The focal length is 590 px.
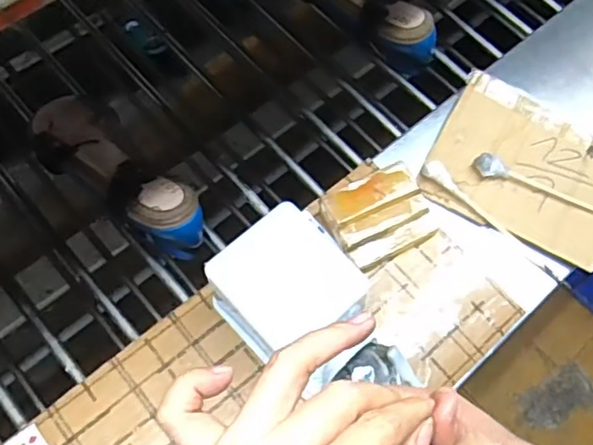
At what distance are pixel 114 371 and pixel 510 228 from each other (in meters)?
0.423

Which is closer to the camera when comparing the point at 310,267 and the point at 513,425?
the point at 310,267

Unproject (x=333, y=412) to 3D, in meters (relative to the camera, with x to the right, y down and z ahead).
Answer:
(0.014, 0.069, 0.212)

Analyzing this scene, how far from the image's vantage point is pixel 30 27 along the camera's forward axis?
1162 mm

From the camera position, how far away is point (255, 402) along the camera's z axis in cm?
22.1

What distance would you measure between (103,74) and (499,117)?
0.878 metres

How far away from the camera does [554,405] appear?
1.328 metres

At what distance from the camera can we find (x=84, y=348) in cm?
120.8

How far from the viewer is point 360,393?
0.223 meters

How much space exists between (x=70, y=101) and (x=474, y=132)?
46.4 centimetres

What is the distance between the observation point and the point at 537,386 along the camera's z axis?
1337 mm

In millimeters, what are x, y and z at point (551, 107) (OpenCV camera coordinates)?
(307, -139, 688)

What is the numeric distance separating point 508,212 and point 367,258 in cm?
17.3

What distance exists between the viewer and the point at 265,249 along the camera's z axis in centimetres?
50.3

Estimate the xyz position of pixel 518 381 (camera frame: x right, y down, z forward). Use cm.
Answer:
(51.5, 36.9, 132.8)

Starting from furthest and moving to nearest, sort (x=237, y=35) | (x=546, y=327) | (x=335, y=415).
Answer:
(x=546, y=327), (x=237, y=35), (x=335, y=415)

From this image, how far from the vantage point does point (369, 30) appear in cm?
75.2

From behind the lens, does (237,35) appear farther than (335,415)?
Yes

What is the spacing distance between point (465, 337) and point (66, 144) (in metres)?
0.459

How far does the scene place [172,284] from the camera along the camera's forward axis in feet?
2.129

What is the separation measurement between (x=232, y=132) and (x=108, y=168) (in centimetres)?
50.2

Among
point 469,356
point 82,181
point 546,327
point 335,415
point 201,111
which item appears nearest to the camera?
point 335,415
